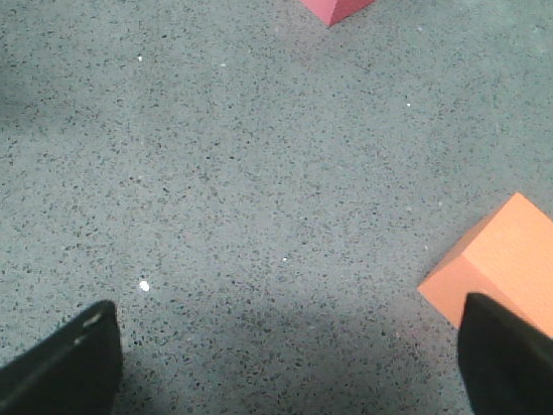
point (507,117) to point (160,392) dist (cm) = 33
nearer the camera, point (160,343) or point (507,117) = point (160,343)
point (218,172) depth (cm) = 33
point (178,97) distance from viewpoint (cm) = 35
